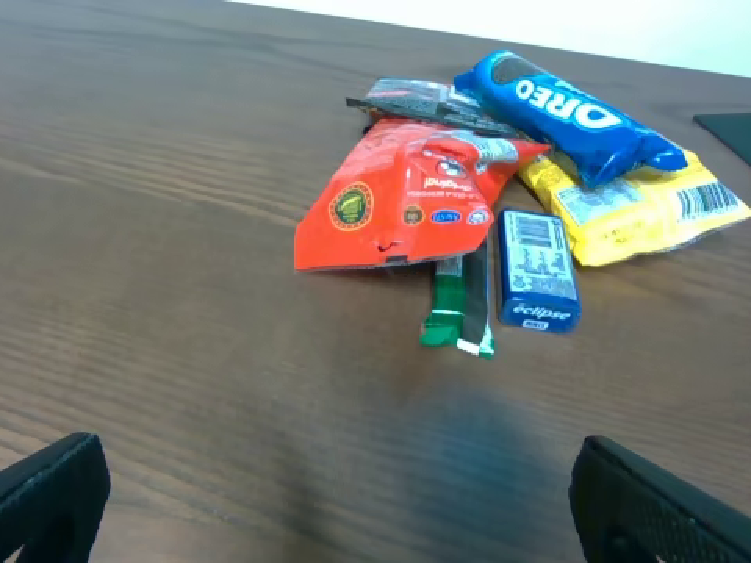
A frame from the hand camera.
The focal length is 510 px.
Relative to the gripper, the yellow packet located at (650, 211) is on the right.
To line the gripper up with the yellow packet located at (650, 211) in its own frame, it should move 185 mm to the right and 21 mm down.
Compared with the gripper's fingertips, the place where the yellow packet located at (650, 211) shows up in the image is higher.
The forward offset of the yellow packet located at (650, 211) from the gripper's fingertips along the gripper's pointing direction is 215 mm.
